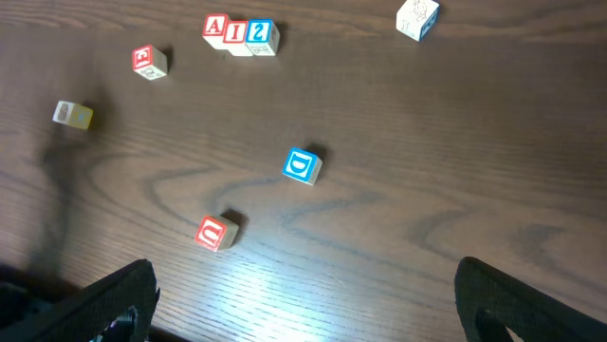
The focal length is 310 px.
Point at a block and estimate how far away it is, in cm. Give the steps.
Location: (302, 165)
Edge pixels: (286, 159), (318, 172)
Size in pixels = √((318 − 286)² + (172 − 159)²) = 35 px
Real size ≈ 3.5 cm
Distance = focal length × real size ÷ size in pixels = 310 × 3.5 ÷ 35 = 31.0 cm
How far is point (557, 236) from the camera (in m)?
0.274
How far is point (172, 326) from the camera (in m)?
0.359
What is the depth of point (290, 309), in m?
0.326
